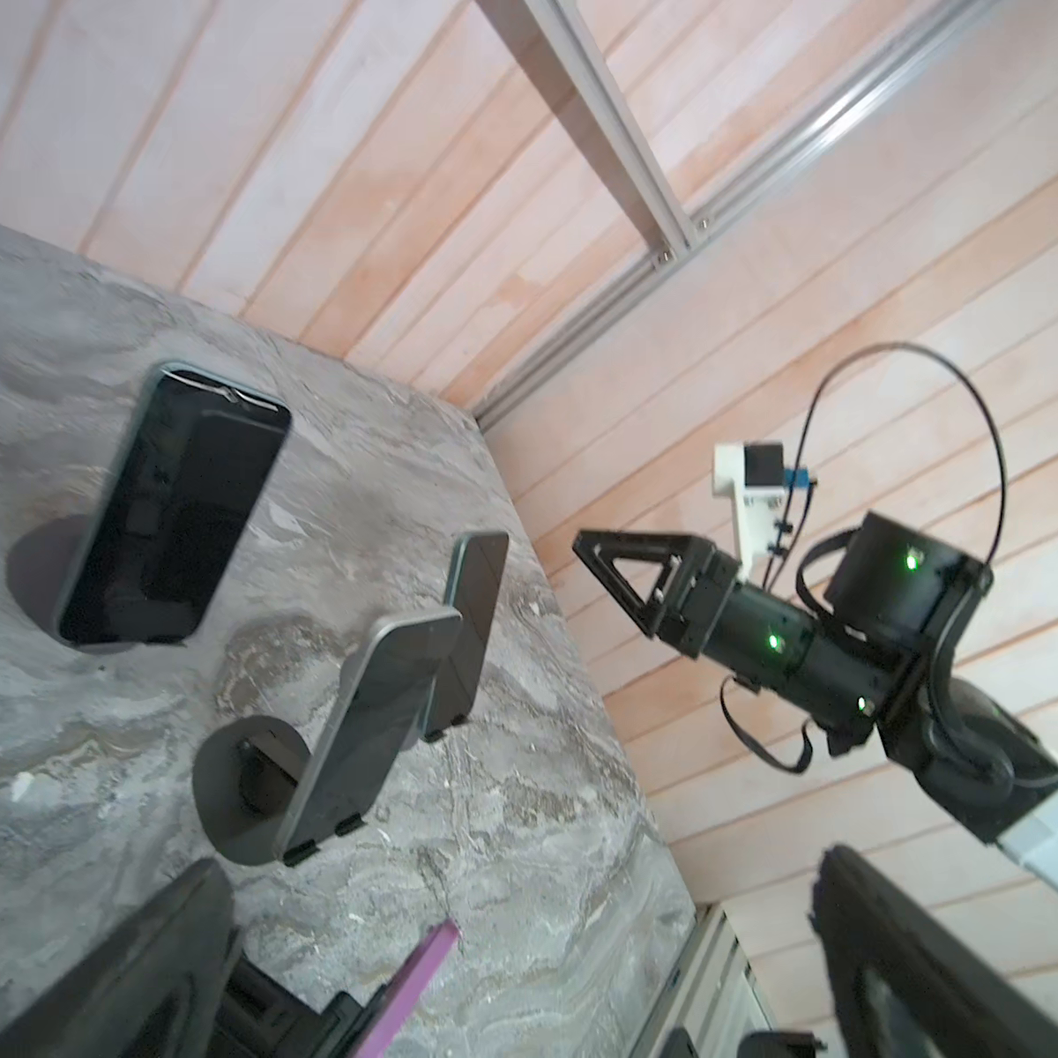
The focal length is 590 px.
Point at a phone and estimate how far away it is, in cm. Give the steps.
Position in the image: (206, 435)
Endpoints: (123, 642), (228, 380)
Span in the image = √((228 − 123)² + (642 − 380)²) = 282 px
Actual span ≈ 13.7 cm
Distance from the camera = focal length × actual span / span in the image = 590 × 13.7 / 282 = 28.7 cm
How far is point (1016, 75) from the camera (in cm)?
62.1
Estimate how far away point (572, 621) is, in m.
0.849
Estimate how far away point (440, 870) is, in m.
0.435
